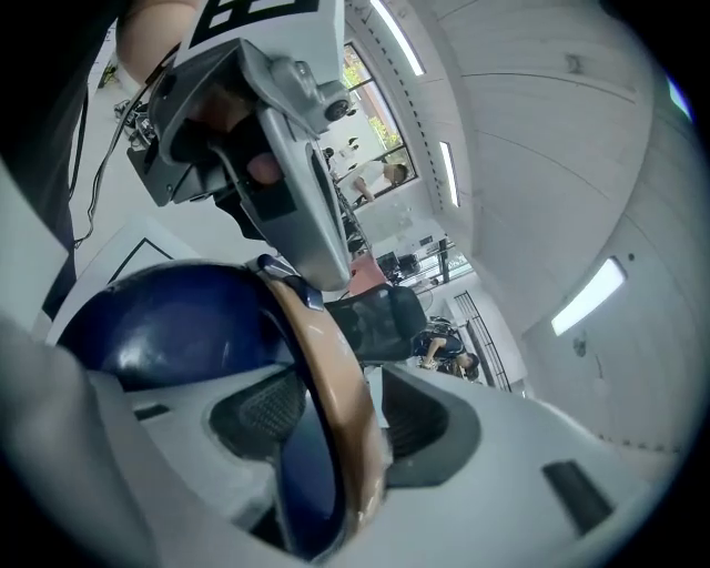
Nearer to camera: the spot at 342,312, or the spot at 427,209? spot at 342,312
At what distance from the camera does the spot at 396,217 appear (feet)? 13.2
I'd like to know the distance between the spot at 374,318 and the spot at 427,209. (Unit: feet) 13.7
